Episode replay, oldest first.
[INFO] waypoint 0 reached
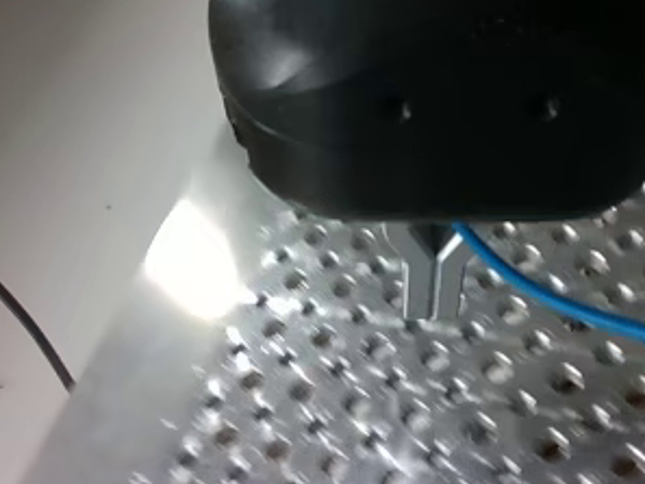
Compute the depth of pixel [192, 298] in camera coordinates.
25.5 cm
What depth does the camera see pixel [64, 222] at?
146.1 cm
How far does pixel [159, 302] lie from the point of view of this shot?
26.0 cm
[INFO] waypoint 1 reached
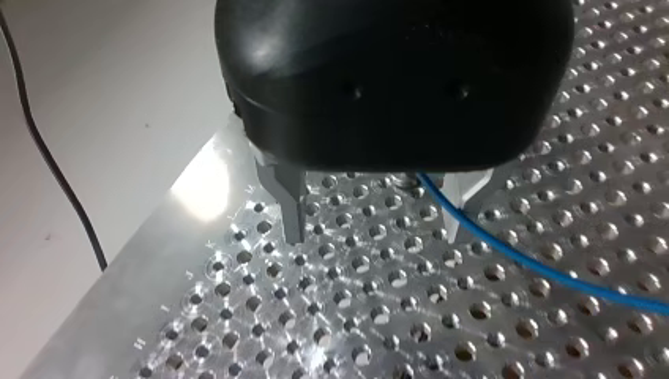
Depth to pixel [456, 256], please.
23.5 cm
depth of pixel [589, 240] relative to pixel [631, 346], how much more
2.9 cm
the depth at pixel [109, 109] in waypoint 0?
165.2 cm
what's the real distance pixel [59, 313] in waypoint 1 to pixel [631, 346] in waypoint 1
117.7 cm
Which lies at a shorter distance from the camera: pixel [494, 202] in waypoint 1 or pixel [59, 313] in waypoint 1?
pixel [494, 202] in waypoint 1
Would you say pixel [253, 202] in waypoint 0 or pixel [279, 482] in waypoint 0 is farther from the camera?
pixel [253, 202] in waypoint 0
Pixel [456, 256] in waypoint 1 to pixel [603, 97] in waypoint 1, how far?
13.1 cm
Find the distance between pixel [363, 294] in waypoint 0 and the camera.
22.7 cm
